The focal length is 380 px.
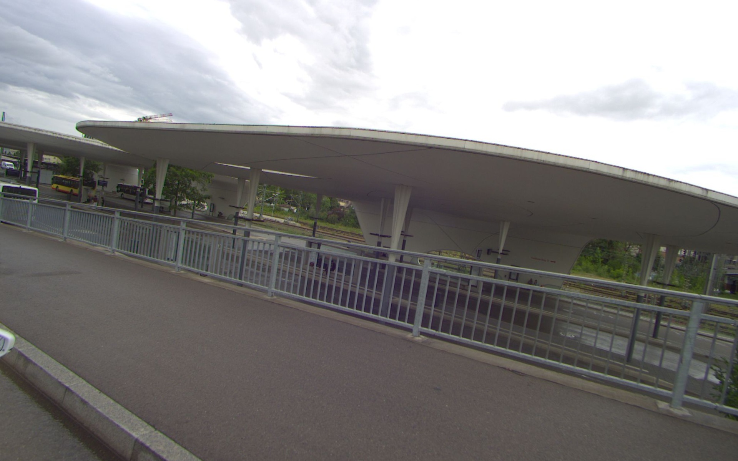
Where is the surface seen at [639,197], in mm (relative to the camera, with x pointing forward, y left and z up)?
(11919, -8427, 1315)

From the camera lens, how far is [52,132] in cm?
3303

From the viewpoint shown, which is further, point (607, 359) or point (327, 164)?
point (607, 359)

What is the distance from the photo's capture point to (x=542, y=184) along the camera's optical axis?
11885 mm

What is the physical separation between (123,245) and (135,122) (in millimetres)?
12361

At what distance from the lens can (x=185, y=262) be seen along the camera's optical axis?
7150 millimetres

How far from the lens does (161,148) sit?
2034 cm

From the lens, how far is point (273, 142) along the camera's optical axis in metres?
13.8

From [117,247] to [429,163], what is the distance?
858 cm

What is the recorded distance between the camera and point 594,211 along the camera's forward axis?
554 inches

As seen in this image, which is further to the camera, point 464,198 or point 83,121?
point 83,121

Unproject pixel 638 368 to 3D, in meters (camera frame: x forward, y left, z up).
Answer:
(19.13, -13.50, -6.23)

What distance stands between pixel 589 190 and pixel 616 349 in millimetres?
15851

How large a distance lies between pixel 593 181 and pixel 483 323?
1391 centimetres

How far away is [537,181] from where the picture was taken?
11.7 meters

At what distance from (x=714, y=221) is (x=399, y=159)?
11.8 meters

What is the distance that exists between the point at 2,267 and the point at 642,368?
24.4 meters

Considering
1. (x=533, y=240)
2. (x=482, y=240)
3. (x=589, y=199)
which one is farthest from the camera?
(x=482, y=240)

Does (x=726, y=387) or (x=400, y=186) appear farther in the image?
(x=726, y=387)

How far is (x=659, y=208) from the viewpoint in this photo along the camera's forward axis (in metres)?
12.8

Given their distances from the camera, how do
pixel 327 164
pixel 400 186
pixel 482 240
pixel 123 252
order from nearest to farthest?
pixel 123 252 → pixel 327 164 → pixel 400 186 → pixel 482 240

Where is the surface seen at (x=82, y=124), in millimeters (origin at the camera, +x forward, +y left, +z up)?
(21016, 15941, 6195)

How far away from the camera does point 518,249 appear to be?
4286 centimetres
